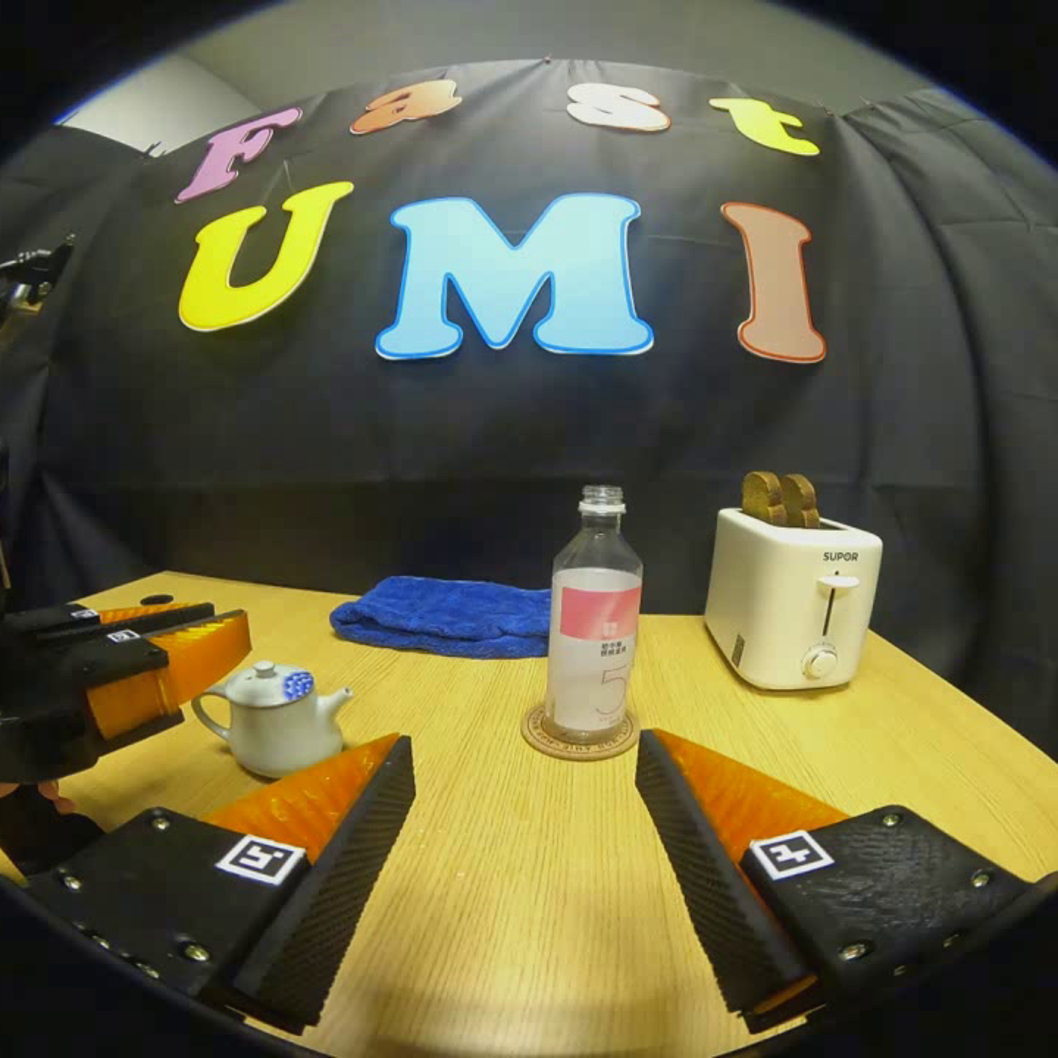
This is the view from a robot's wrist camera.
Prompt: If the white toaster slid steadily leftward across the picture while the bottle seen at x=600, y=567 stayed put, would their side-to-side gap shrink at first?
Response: yes

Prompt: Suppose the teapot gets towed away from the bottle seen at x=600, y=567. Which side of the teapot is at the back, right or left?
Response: right

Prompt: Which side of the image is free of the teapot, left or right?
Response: right

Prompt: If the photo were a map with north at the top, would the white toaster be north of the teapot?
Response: yes

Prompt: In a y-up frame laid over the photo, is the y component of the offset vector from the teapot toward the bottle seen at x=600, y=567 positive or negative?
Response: positive

